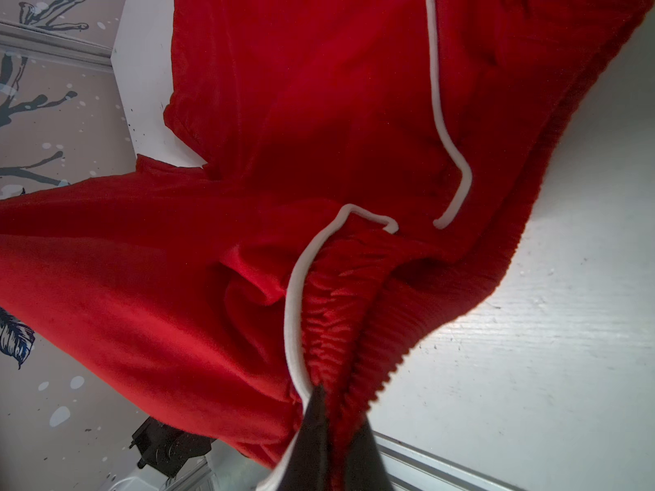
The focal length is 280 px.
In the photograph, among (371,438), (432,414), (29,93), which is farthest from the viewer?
(29,93)

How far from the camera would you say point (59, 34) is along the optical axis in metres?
0.626

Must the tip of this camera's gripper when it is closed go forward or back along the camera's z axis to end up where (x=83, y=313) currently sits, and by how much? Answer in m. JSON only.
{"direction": "forward", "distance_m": 0.054}

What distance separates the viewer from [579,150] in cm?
14.6

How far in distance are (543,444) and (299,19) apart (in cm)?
36.1

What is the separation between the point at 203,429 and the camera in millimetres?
147

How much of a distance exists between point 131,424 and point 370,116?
842 mm

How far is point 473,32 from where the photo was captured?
152 millimetres

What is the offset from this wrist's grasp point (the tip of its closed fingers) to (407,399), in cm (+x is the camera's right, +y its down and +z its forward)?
(7.4, 8.7, 16.5)

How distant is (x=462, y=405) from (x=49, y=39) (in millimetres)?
994

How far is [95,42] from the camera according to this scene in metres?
0.665

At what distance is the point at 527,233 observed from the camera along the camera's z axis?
0.558 ft

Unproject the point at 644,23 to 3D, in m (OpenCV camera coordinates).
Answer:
(0.148, -0.097, 0.122)

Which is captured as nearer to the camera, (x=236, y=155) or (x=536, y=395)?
(x=536, y=395)

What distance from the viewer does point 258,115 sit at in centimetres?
29.1

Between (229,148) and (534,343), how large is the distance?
34.4 centimetres

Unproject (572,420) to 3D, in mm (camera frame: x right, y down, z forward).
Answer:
(158, 105, 173)

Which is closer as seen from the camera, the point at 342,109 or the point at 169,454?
the point at 342,109

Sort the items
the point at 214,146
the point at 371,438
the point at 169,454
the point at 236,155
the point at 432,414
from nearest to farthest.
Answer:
the point at 371,438
the point at 432,414
the point at 236,155
the point at 214,146
the point at 169,454

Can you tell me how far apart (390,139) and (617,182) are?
0.125 meters

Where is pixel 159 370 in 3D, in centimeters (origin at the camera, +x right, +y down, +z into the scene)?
(-8.7, 6.0, 14.6)

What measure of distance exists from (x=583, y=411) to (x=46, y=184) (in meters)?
0.925

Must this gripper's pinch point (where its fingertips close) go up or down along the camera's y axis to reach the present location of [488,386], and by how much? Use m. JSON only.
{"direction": "down", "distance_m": 0.050}

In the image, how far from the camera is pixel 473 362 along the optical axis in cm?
21.0

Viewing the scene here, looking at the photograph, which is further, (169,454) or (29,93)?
(29,93)

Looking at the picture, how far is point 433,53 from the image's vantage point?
0.539 ft

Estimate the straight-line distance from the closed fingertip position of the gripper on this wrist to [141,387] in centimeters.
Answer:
11.1
